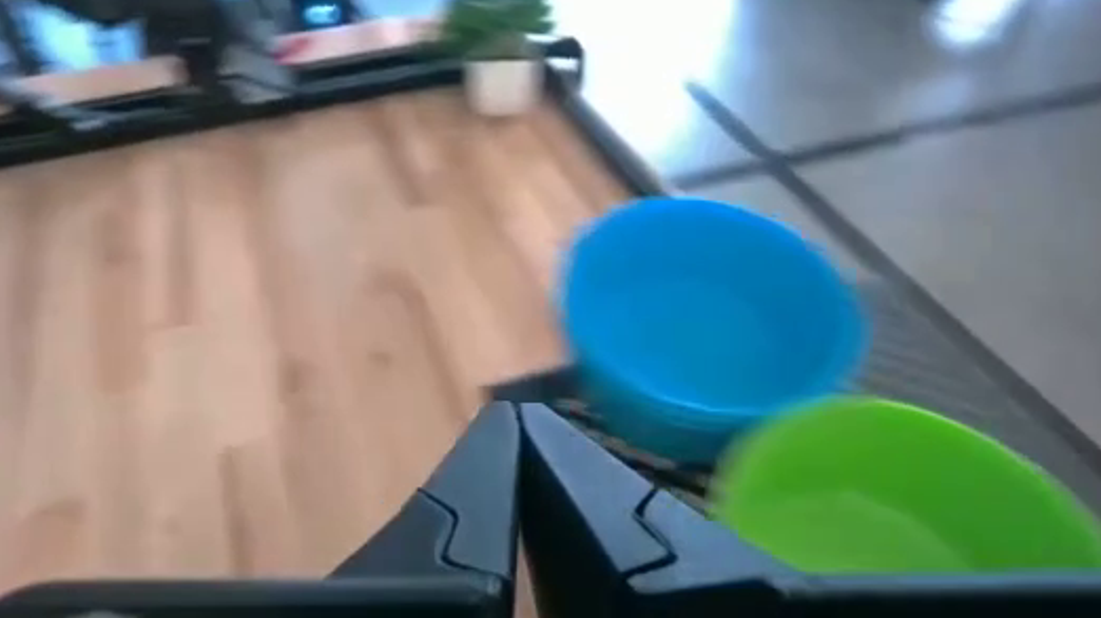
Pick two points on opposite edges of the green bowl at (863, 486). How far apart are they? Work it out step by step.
Physical size ≈ 11.8 cm
Opposite edges: (713, 484), (1059, 484)
Size in pixels = 1059 - 713 = 346 px
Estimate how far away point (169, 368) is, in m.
0.522
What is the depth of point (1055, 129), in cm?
219.0
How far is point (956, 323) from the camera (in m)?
1.659
